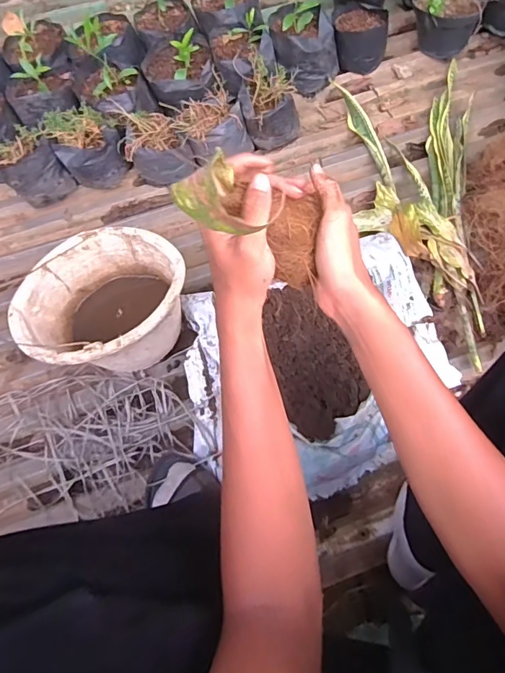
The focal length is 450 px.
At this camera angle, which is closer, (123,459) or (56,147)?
(123,459)

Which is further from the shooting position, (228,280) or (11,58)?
(11,58)

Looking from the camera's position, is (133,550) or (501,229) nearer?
(133,550)

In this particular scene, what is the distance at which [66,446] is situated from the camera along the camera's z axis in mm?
805

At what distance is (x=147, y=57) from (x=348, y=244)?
0.834 meters

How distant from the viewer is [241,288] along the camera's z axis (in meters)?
0.370

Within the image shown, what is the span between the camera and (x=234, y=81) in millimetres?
886

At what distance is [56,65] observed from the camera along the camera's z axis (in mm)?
969

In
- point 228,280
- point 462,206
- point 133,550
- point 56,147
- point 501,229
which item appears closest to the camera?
point 228,280

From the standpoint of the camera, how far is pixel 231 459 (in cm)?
40.6

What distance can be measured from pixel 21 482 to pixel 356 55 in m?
1.057

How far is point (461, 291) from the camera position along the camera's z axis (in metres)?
0.729

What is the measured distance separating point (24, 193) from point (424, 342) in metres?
0.844

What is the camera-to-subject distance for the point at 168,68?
0.920m

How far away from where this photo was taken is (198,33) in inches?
35.70

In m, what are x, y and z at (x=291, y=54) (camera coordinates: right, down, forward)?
(0.083, -0.631, 0.897)

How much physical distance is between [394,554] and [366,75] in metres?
0.959

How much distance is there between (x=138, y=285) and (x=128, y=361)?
26.9 cm

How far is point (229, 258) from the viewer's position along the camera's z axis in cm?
35.9

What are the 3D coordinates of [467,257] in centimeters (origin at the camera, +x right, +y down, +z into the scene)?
(38.3, -13.7, 74.7)

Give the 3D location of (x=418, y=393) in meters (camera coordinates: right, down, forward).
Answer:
(0.136, 0.045, 0.370)

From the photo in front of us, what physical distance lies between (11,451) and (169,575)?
528mm

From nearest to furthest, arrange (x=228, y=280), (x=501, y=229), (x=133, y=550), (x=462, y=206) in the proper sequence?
(x=228, y=280) < (x=133, y=550) < (x=501, y=229) < (x=462, y=206)
